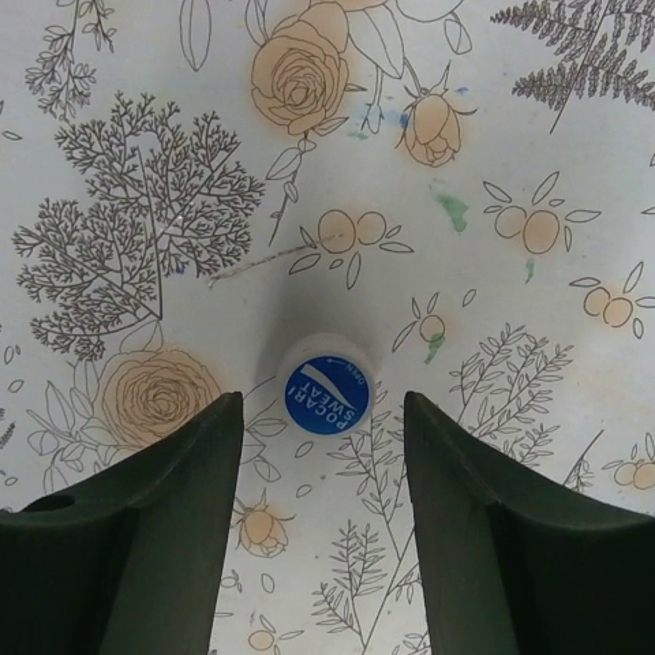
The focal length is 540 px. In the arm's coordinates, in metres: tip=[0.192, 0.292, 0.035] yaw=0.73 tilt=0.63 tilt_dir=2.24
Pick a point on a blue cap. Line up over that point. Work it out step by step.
Blue cap: at (328, 395)
Spot straight below the gripper: (320, 395)
Offset right in the picture ≈ 0.002 m
Offset up in the picture ≈ -0.001 m
Picture right, in the arm's axes = (cos(yaw), sin(yaw)) = (cos(0.73), sin(0.73)) = (0.745, 0.667)
Picture up, in the arm's axes = (-sin(yaw), cos(yaw)) = (-0.667, 0.745)
Move = offset right × picture right + offset up × picture up = 0.002 × (0.745, 0.667) + (-0.001) × (-0.667, 0.745) = (0.002, 0.001) m
Goal = tip + move = (0.192, 0.292) + (0.002, 0.001) = (0.194, 0.293) m
Length of the move = √(0.002² + 0.001²) = 0.002 m
Already lined up (within 0.02 m)? 0.002 < 0.02, so yes
